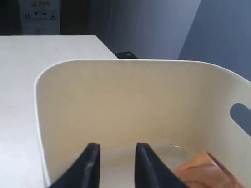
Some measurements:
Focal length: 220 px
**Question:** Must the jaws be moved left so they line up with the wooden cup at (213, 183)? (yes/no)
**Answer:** No

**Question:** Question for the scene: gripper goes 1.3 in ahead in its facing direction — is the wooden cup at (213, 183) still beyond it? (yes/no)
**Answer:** Yes

